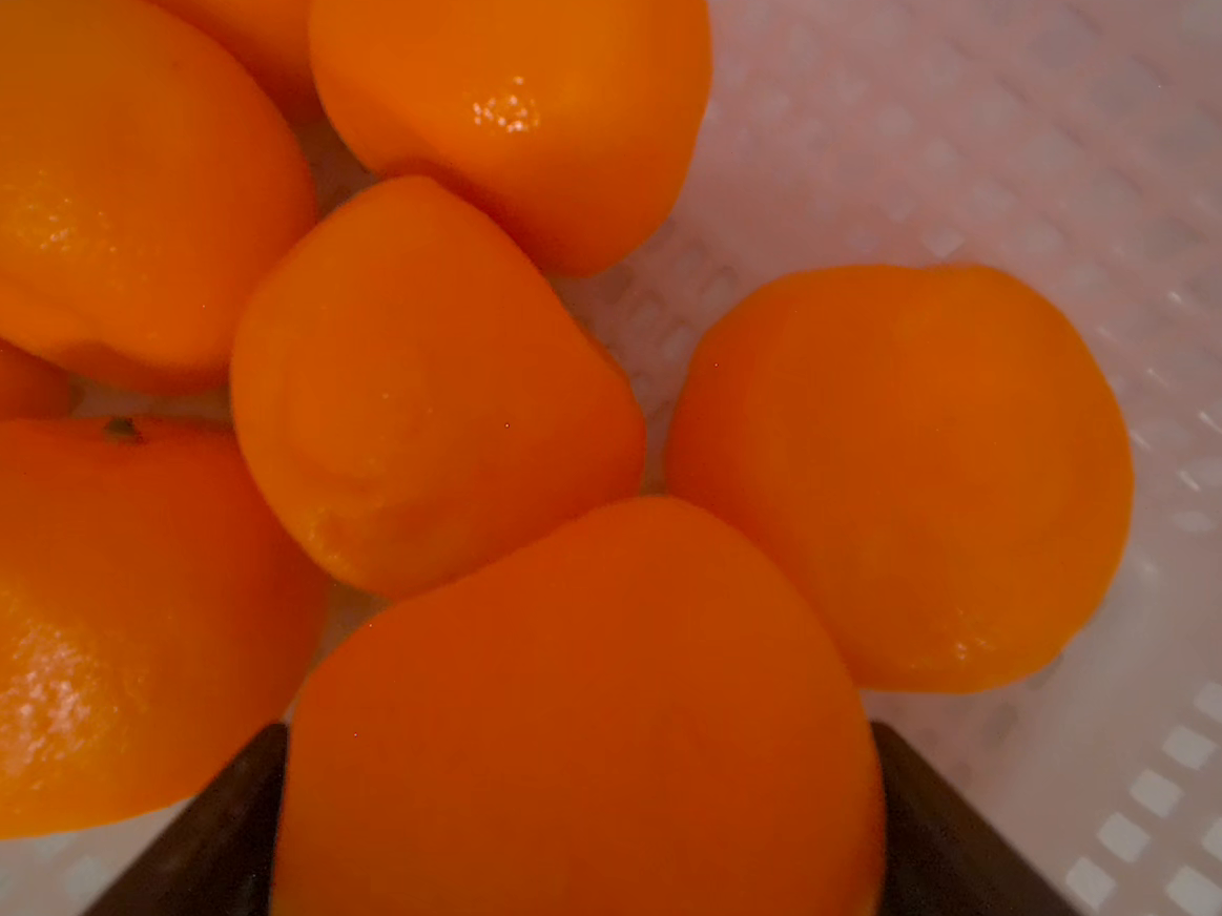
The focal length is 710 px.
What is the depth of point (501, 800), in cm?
6.7
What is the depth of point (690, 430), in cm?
12.0
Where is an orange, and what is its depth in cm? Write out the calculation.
Pixel: (579, 628)
Opposite edges: (289, 745), (874, 745)
Size in the image = 874 - 289 = 585 px
True size ~ 6.5 cm
Depth = focal length * true size / size in the image = 710 * 6.5 / 585 = 7.9 cm
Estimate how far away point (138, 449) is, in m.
0.12
